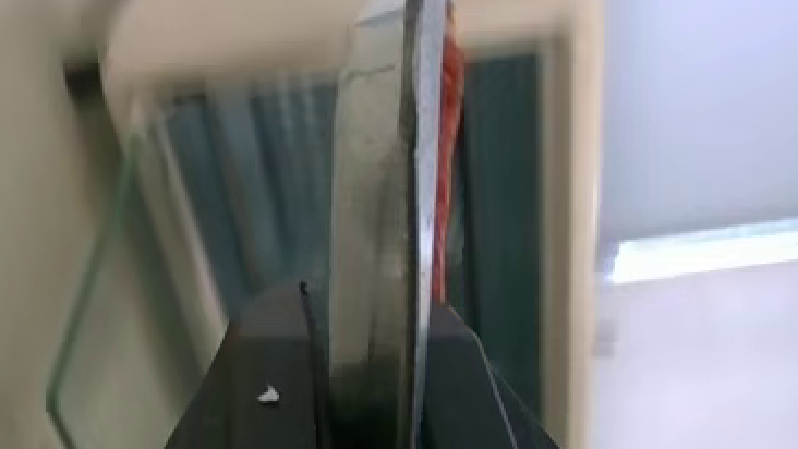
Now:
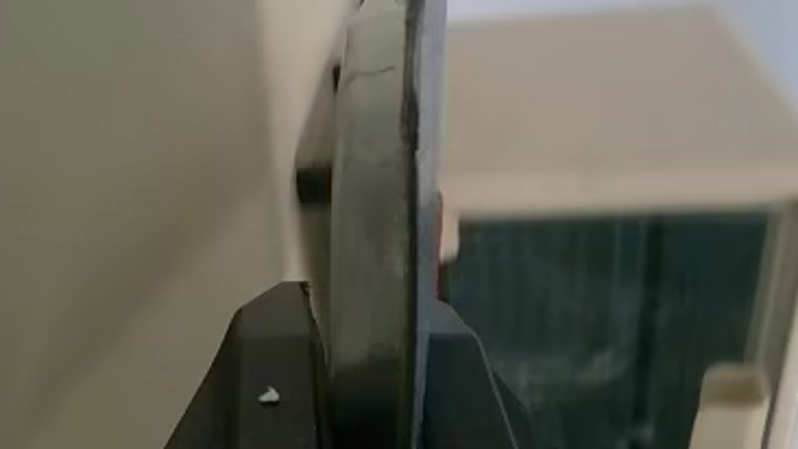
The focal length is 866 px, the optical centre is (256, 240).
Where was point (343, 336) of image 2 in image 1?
on the gripper
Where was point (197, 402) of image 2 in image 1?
on the gripper
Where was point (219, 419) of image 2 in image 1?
on the gripper
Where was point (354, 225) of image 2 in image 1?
on the gripper
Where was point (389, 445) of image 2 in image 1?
on the gripper
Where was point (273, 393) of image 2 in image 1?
on the gripper
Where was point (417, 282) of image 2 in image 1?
on the gripper
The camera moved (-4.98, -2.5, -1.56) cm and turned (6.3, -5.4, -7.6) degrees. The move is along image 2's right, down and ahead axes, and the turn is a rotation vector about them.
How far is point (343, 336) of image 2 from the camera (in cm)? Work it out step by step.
Same point in image 1: it moves with the camera, so can't triangulate
Depth: about 7.0 cm
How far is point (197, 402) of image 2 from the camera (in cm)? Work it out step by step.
Same point in image 1: it moves with the camera, so can't triangulate
Depth: about 7.4 cm
